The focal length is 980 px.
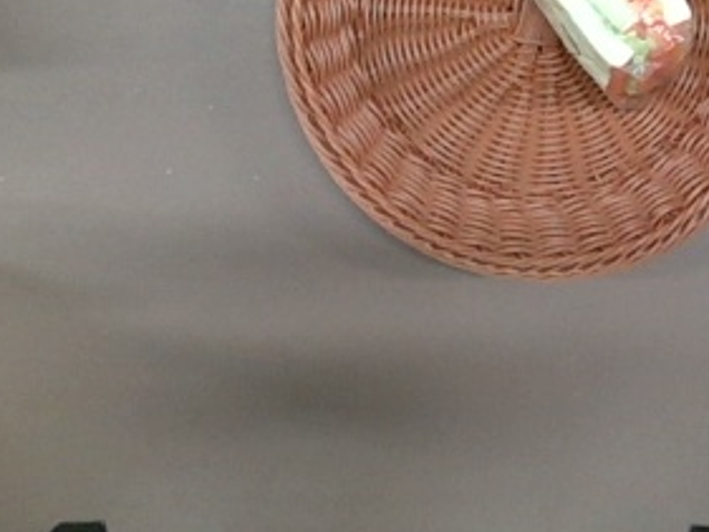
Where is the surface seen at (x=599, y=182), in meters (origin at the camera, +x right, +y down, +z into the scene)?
(0.148, -0.050, 0.577)

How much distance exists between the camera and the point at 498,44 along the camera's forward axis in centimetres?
56.6

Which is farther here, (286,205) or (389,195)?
(286,205)

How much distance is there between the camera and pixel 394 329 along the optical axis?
24.90 inches

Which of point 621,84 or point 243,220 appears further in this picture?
point 243,220

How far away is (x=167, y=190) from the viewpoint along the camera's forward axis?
2.052 feet

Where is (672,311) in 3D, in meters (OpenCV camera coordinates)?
(0.203, 0.029, 0.608)

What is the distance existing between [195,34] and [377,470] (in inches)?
11.93

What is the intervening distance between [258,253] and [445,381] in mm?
145

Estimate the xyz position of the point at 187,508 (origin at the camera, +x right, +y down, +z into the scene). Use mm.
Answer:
(-109, 162, 683)

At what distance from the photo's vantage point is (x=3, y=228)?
2.114 feet

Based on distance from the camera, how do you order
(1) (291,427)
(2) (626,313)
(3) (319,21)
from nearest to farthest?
(3) (319,21) < (2) (626,313) < (1) (291,427)

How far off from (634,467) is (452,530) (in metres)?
0.130

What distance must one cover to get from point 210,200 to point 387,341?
0.142 m

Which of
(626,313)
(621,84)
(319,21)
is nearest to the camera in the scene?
(621,84)

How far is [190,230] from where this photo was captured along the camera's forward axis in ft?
2.070

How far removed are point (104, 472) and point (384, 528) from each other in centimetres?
19.0

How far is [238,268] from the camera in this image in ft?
2.080

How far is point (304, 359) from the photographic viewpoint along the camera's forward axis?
64.5 cm

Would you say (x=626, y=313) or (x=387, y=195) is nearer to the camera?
(x=387, y=195)

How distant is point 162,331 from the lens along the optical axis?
0.651 metres

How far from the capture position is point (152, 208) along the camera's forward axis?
630 mm

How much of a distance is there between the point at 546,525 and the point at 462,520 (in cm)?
5.6
